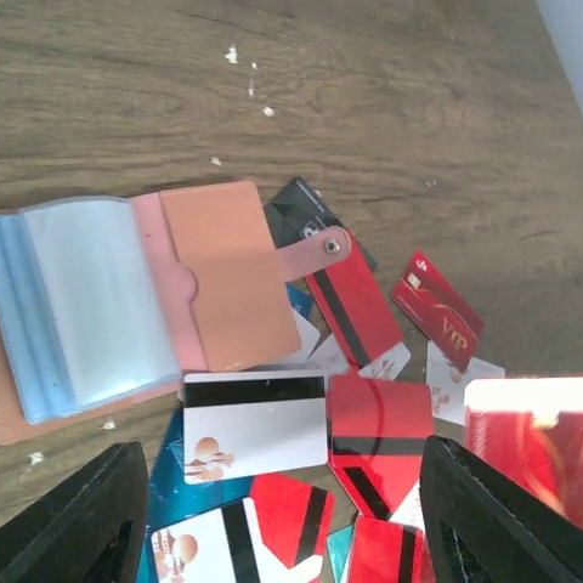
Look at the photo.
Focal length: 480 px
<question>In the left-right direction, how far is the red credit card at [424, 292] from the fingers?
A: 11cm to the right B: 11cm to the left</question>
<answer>A</answer>
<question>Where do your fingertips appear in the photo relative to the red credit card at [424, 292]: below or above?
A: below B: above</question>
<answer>A</answer>
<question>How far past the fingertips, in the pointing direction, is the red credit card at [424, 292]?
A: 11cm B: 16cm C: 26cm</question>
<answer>C</answer>
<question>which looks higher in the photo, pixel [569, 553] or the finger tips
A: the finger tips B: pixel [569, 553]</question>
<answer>A</answer>
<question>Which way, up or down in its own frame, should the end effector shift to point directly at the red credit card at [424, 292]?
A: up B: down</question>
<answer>B</answer>
